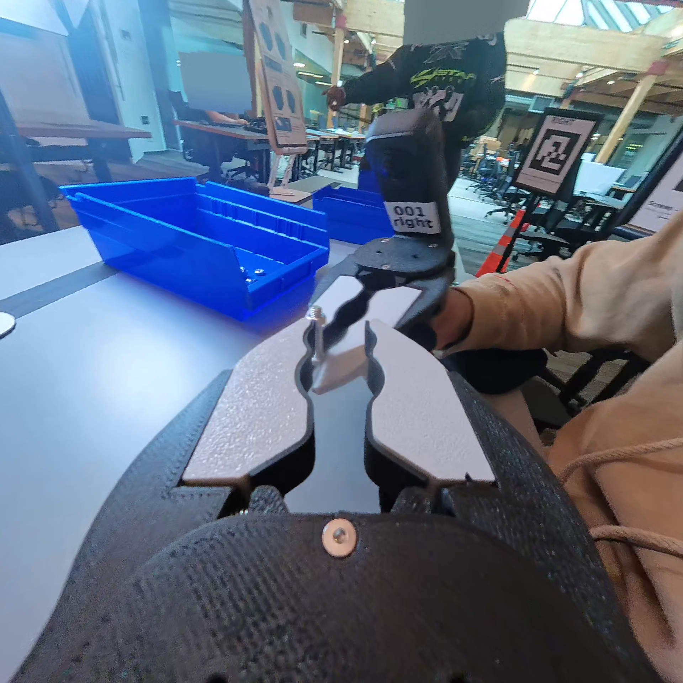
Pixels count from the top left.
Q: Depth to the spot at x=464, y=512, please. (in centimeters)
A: 5.8 centimeters.
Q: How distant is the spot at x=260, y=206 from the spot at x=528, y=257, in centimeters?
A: roughly 365.2 centimeters
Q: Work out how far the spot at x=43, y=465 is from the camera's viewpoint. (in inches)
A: It's 7.9 inches away.
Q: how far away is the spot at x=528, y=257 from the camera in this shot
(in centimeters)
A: Depth: 326.6 centimeters.
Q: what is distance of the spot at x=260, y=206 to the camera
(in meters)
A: That's 0.497 meters.
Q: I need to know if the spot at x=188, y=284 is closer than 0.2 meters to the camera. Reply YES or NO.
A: NO.
